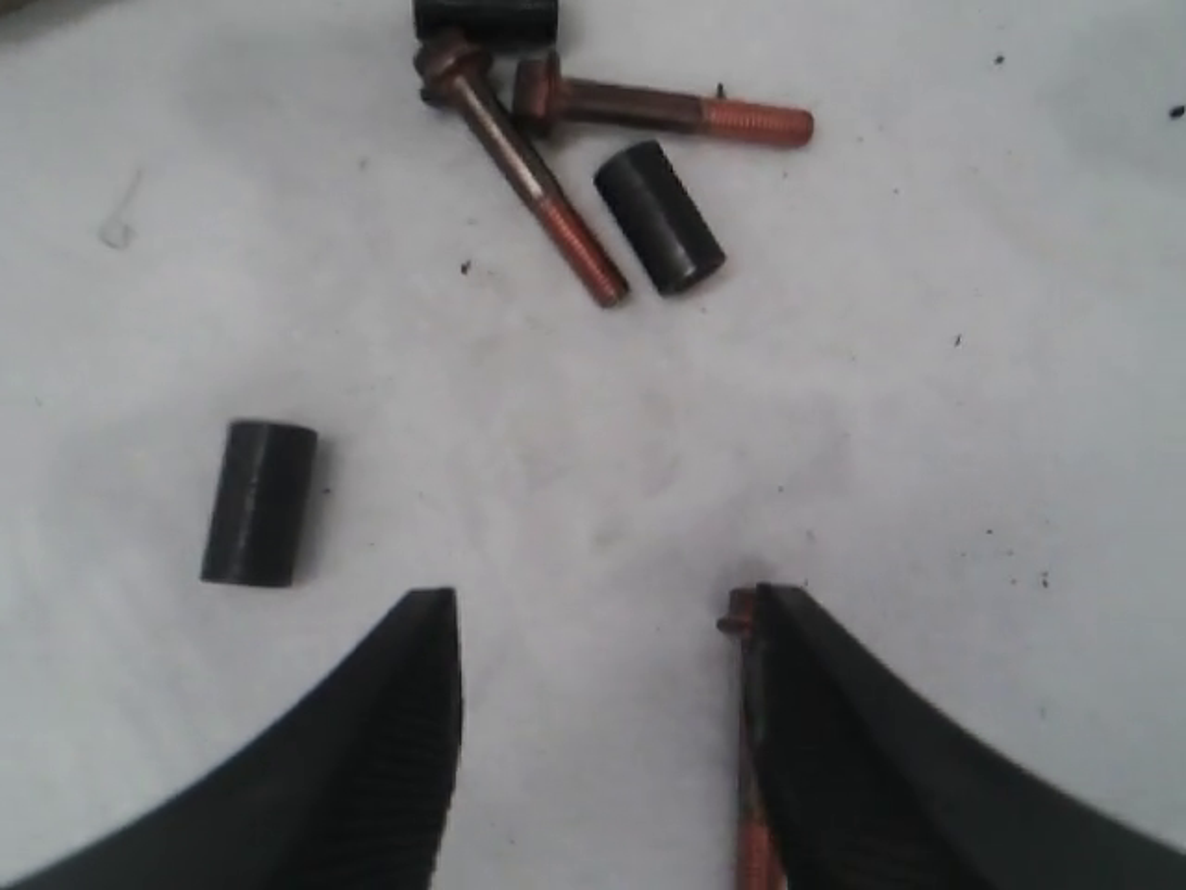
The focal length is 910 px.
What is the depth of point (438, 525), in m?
0.203
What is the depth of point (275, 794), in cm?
7.2
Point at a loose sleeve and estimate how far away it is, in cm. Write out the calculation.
Pixel: (260, 501)
Edges: (245, 585), (277, 423)
Size in the image = sqrt((277 - 245)^2 + (585 - 423)^2) = 165 px
Physical size: about 3.3 cm
Depth = focal length * physical size / size in the image = 910 * 3.3 / 165 = 18.2 cm
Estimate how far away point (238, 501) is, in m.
0.189
